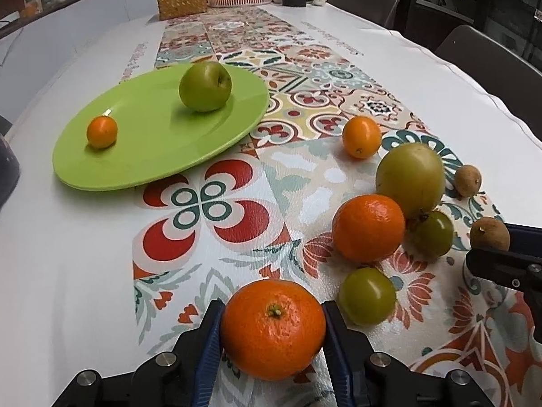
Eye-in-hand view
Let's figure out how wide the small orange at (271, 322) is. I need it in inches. 1.5
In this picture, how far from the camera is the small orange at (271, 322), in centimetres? 9.2
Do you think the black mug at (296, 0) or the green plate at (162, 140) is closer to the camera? green plate
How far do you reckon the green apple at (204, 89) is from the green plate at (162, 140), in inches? 2.3
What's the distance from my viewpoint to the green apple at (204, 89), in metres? 0.207
